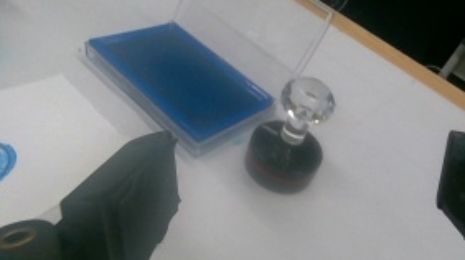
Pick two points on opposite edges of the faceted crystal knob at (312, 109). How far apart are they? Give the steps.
True size ≈ 2.8 cm
Endpoints: (286, 111), (332, 109)
Size in pixels = √((332 − 286)² + (111 − 109)²) = 46 px
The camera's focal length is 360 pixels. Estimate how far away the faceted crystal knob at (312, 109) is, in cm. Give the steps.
Depth = focal length × true size / size in pixels = 360 × 2.8 / 46 = 21.9 cm
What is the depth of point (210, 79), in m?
0.294
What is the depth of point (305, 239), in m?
0.228
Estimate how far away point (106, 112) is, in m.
0.254
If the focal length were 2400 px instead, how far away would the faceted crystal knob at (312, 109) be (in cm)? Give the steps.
Depth = focal length × true size / size in pixels = 2400 × 2.8 / 46 = 146.1 cm
